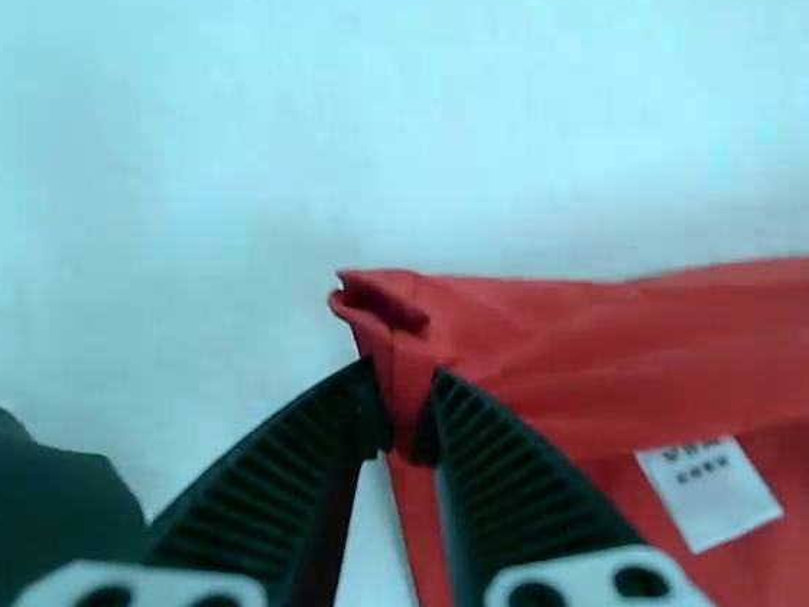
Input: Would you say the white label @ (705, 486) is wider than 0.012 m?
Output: yes
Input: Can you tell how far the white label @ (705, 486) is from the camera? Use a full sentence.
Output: In camera coordinates, the white label @ (705, 486) has a depth of 18.8 cm.
